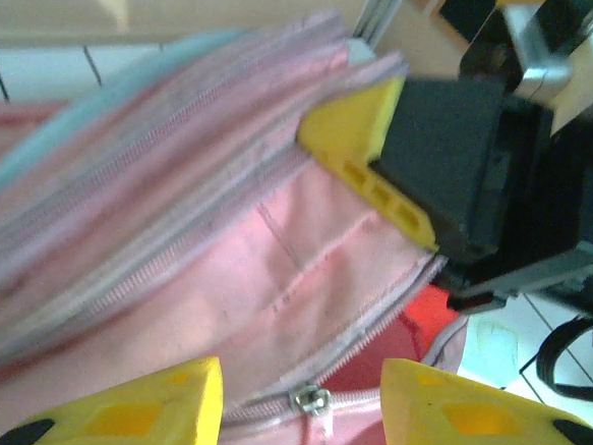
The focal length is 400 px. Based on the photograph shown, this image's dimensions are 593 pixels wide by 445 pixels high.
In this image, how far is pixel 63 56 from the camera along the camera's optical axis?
1.601 feet

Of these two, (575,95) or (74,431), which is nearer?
(74,431)

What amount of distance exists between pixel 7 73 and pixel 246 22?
0.356 m

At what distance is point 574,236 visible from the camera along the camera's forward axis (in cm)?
10.1

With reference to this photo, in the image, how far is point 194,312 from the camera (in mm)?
141

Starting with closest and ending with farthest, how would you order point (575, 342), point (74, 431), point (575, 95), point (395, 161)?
1. point (74, 431)
2. point (395, 161)
3. point (575, 95)
4. point (575, 342)

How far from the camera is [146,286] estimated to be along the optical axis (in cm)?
14.3

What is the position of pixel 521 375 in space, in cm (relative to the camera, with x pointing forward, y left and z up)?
(47.0, -26.6, -18.1)

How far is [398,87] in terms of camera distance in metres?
0.135

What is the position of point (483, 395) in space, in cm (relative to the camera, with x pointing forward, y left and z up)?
(7.2, -3.4, -3.1)

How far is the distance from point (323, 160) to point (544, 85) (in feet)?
0.325

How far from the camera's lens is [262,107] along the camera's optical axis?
0.530 ft

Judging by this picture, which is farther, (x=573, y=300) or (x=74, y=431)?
(x=573, y=300)

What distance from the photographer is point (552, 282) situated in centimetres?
11.5

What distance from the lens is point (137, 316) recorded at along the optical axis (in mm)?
144

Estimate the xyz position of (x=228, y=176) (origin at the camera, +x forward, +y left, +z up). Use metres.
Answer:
(0.142, 0.024, 0.016)

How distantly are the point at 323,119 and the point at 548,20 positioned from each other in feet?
0.341

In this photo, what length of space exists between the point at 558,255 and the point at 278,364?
91 millimetres

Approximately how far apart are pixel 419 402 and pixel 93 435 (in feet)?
0.176

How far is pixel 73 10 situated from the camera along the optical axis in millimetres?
500

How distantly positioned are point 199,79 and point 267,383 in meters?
0.116

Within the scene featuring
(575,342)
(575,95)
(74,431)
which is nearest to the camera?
(74,431)
